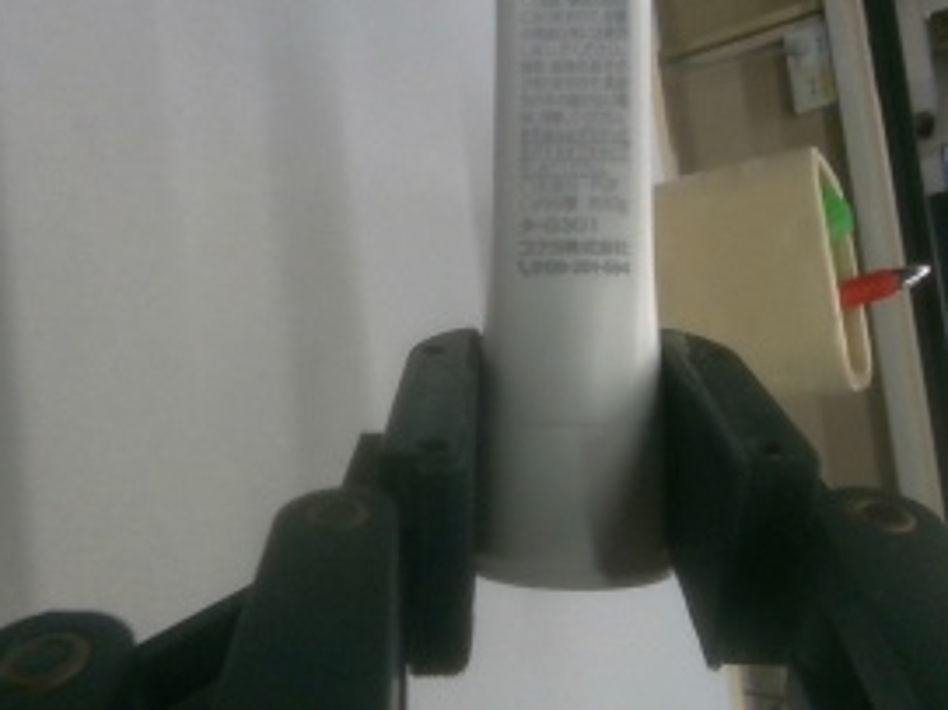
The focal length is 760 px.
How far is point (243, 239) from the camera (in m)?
0.181
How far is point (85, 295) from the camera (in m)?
0.146
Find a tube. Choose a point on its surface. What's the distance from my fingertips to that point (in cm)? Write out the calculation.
Where the fingertips would meet: pixel (558, 383), depth ≈ 11.2 cm
Tube: pixel (571, 183), depth ≈ 8.0 cm
Forward = object depth - fingertip depth = 8.0 - 11.2 = -3.2 cm
Right of the fingertips ≈ -0.1 cm
Down from the fingertips ≈ -2.3 cm
Straight-line distance = sqrt(forward^2 + right^2 + down^2) = sqrt((-3.2)^2 + (-0.1)^2 + (-2.3)^2) = 3.9 cm
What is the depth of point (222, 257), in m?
0.175
